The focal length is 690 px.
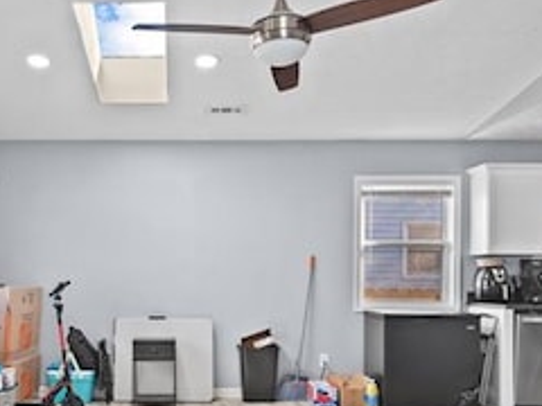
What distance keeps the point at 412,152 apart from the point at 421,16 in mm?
2510

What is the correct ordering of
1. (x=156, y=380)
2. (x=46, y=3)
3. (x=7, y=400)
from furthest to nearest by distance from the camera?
(x=156, y=380) → (x=7, y=400) → (x=46, y=3)

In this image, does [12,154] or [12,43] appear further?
[12,154]

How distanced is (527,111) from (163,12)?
298 cm

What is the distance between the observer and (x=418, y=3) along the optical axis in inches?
123

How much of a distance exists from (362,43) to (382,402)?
9.87ft

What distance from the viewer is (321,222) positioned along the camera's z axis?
22.3 feet

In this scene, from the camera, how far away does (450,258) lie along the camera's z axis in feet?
22.6

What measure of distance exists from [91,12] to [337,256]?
128 inches

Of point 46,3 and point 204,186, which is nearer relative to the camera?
point 46,3

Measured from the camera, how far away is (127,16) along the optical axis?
5.43 metres

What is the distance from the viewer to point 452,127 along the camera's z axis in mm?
6553

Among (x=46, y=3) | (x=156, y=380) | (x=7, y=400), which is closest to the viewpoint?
(x=46, y=3)

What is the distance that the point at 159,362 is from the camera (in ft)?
19.8

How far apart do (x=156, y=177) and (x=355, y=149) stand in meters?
1.93

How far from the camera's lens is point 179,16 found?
14.4 ft

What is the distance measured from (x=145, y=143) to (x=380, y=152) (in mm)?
2265

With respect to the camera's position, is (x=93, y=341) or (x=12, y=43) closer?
(x=12, y=43)

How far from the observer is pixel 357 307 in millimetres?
6743

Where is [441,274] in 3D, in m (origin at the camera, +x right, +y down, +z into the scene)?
(1.60, 0.71, 6.95)

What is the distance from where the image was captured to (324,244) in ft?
22.3

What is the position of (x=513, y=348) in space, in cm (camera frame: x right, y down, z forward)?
(198, 123, 600)

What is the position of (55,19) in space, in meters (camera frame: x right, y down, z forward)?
(-1.39, -1.17, 4.41)
